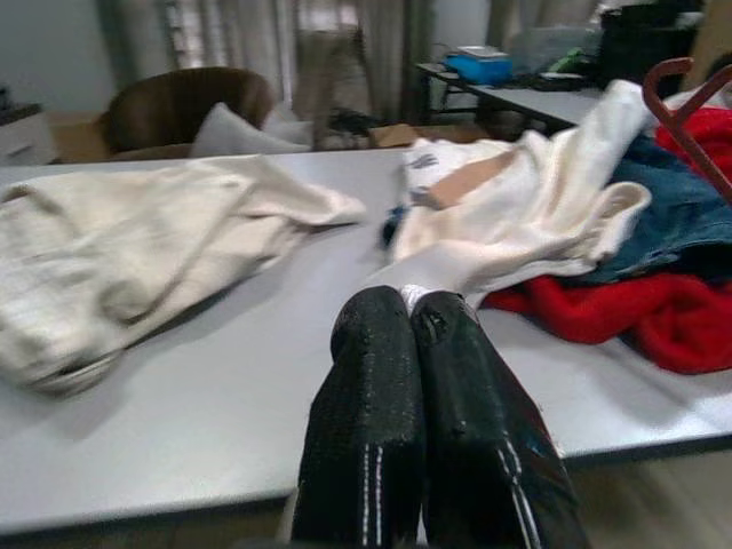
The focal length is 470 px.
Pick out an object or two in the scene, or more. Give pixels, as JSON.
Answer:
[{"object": "brown armchair", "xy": [188, 103]}]

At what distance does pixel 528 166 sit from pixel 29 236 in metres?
0.502

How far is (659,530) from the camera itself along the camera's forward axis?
0.953m

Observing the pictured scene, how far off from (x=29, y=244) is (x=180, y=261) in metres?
0.198

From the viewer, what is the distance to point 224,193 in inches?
19.14

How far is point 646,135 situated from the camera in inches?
18.62

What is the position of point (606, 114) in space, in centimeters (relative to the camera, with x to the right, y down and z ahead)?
(23.6, -16.0, 46.3)

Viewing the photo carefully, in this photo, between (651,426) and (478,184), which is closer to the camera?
(651,426)

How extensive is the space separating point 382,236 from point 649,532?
2.955ft

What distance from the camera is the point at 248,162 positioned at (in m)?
0.526

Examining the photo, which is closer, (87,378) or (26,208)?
(87,378)

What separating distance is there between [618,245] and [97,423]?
420 mm

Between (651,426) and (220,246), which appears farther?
(220,246)

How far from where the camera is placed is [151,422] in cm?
29.3

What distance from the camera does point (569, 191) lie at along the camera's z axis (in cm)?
42.0

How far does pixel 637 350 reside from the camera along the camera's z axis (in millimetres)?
360

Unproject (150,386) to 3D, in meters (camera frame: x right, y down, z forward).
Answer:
(-0.153, 0.077, 0.323)

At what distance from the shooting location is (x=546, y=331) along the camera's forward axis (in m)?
0.383
